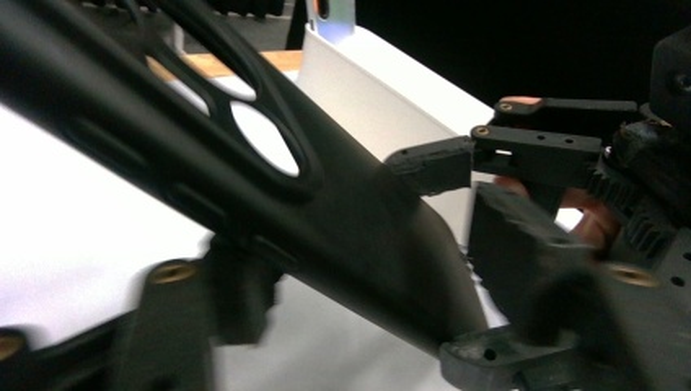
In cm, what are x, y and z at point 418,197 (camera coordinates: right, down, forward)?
(3.1, 0.1, 15.4)

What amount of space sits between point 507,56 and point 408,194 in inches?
26.32

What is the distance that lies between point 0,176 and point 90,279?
107 mm

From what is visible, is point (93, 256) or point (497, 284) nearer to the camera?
point (497, 284)

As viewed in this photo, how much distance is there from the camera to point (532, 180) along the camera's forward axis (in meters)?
0.150

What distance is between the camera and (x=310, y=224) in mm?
86

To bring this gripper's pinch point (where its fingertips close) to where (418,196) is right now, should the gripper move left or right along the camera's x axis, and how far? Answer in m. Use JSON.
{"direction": "right", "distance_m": 0.022}

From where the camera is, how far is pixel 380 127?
33.9 cm

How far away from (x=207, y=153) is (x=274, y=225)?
2.1 centimetres

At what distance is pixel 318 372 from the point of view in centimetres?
20.8

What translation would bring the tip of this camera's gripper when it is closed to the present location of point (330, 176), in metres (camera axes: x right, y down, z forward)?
(-0.014, -0.008, -0.008)

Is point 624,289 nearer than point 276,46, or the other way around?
point 624,289

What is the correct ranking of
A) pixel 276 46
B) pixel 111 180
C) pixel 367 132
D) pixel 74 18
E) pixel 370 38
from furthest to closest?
pixel 276 46 → pixel 370 38 → pixel 367 132 → pixel 111 180 → pixel 74 18

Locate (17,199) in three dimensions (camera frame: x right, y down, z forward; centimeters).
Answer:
(-21.3, 0.2, 22.8)

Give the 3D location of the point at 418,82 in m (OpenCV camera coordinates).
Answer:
(0.081, -0.127, 0.394)

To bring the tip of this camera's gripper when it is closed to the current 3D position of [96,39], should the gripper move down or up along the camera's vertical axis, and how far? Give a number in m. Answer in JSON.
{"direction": "up", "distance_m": 0.029}

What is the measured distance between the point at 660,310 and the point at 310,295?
204 mm

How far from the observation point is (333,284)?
9.0cm

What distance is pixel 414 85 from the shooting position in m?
0.398

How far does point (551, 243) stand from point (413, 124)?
25.1cm

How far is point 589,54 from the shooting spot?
60.2 cm

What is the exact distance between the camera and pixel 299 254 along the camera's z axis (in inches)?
3.29

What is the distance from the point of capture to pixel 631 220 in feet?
0.407

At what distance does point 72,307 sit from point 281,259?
18.3 centimetres

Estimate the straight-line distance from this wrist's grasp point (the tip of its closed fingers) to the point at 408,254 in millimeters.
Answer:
21

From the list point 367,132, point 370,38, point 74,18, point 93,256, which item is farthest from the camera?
point 370,38

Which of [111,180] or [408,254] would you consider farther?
[111,180]
